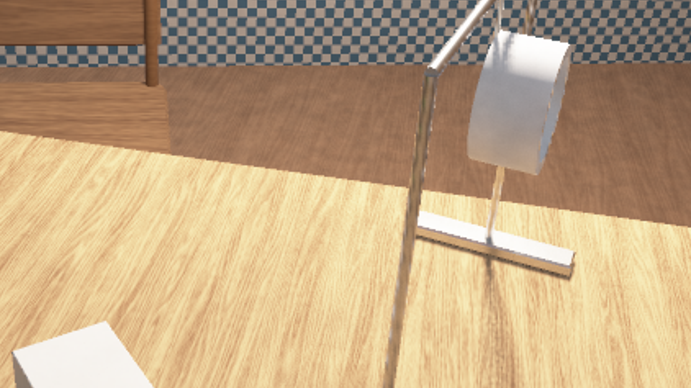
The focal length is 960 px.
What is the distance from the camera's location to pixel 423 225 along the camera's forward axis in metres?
0.93

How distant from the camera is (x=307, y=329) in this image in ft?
2.62

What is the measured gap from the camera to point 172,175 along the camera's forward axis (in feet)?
3.26

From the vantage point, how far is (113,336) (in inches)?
27.90

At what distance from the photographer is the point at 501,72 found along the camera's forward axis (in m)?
0.65

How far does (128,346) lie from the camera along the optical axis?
0.76m

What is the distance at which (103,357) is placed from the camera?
0.69 meters

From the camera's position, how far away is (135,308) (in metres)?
0.80

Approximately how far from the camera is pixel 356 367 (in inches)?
30.15
